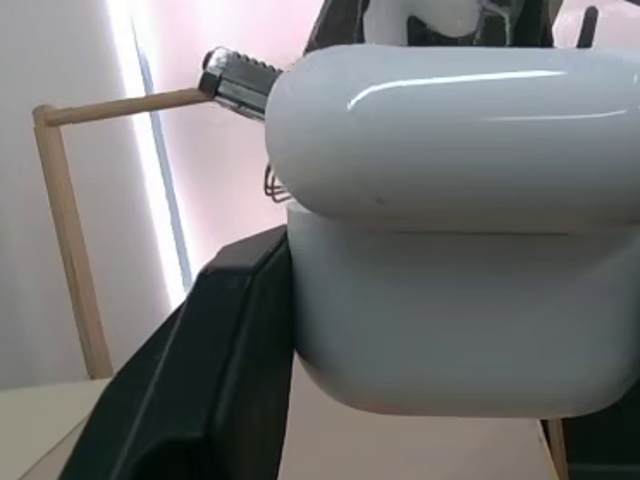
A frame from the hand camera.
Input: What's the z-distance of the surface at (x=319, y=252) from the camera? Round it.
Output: In this image, the depth of the surface at (x=319, y=252) is roughly 0.09 m.
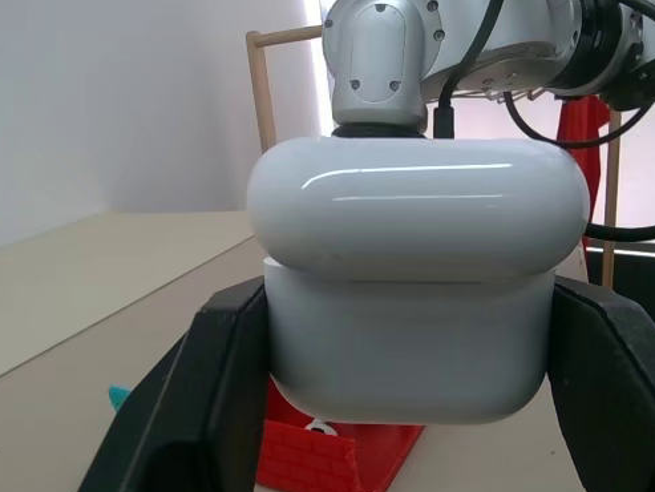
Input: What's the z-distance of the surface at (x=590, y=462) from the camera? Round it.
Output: In this image, the depth of the surface at (x=590, y=462) is roughly 0.07 m.
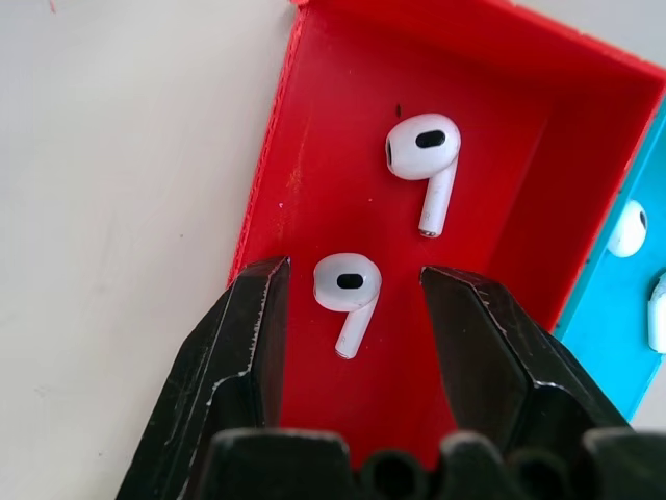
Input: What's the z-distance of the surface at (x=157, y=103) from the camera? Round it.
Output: In this image, the depth of the surface at (x=157, y=103) is roughly 0.10 m.
